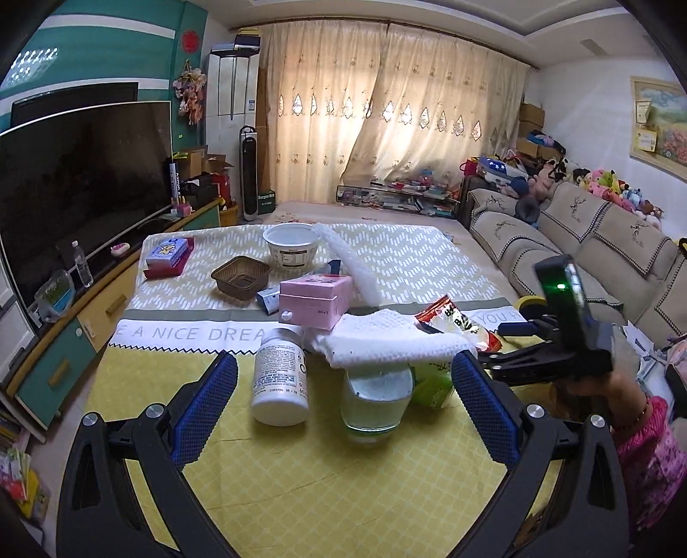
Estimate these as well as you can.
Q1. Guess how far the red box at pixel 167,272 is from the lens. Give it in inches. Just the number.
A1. 14.3

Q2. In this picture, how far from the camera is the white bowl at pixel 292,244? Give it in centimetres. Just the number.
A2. 37.2

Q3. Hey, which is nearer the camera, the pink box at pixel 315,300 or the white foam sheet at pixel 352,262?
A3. pink box

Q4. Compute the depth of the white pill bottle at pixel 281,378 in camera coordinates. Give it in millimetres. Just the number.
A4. 192

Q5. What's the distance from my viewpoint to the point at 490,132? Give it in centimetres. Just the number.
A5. 228.0

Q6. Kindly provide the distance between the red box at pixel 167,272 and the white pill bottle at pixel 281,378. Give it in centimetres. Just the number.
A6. 30.5

